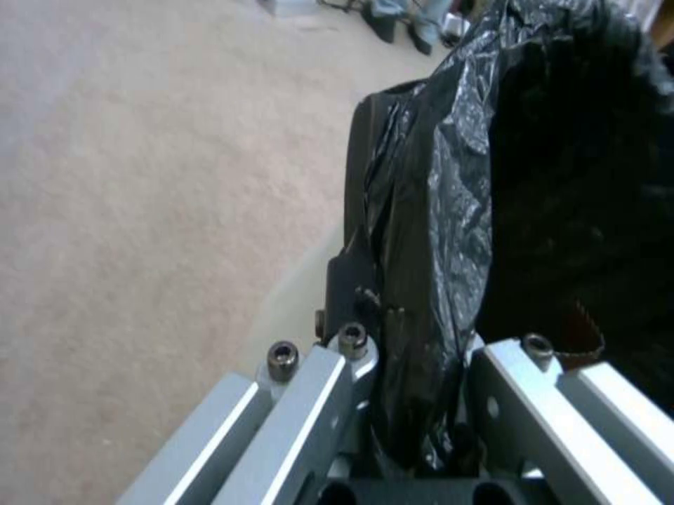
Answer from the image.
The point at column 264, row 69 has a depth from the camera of 1074 mm.
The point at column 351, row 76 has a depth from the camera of 1288 mm.
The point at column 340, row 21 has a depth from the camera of 1570 mm.
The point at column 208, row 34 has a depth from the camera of 1074 mm.
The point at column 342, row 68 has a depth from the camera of 1288 mm.
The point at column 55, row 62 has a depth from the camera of 761 mm.
